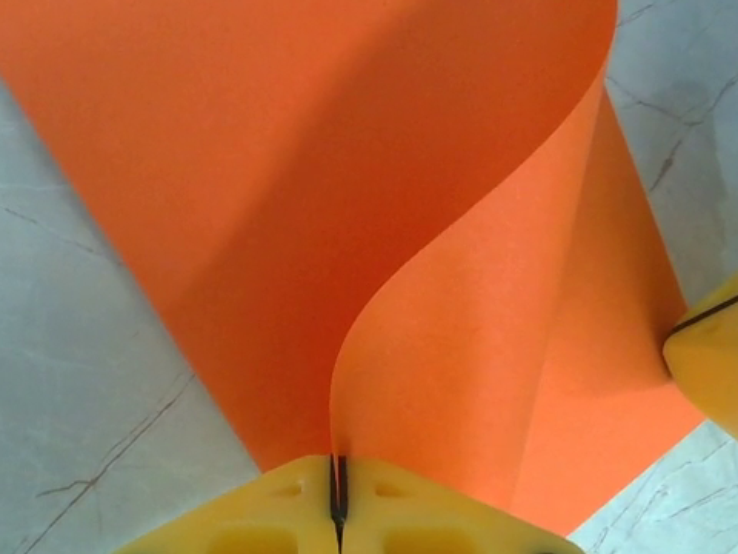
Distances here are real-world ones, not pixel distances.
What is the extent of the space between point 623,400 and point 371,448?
0.06 meters

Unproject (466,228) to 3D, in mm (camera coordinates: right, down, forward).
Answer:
(17, -9, 107)

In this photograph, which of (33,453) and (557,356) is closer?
(33,453)

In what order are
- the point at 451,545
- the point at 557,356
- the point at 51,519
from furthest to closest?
the point at 557,356 > the point at 51,519 > the point at 451,545

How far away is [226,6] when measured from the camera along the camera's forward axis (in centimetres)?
9.2

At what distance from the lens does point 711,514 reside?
15.0 centimetres

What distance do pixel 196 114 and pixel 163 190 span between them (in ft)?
0.04

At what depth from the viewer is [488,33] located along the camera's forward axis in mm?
109

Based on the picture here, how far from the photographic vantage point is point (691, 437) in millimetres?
143

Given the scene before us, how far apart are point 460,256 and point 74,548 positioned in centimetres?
8.0

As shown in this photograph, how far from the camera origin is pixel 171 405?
0.10 meters

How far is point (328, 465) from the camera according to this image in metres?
0.09

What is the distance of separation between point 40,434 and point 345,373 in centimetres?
4.9

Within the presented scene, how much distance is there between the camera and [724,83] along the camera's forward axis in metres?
0.13

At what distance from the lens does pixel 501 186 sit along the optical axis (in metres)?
0.11

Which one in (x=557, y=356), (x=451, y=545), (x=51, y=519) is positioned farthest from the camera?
(x=557, y=356)

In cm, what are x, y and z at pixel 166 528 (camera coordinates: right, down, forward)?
(-2.3, 2.9, 6.8)

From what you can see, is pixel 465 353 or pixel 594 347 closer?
pixel 465 353

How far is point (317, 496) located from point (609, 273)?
0.08 m

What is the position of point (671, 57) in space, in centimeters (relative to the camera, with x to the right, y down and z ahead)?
(6.2, -4.5, 12.6)

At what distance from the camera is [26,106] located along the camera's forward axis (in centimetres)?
8.3

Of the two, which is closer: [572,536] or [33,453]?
[33,453]
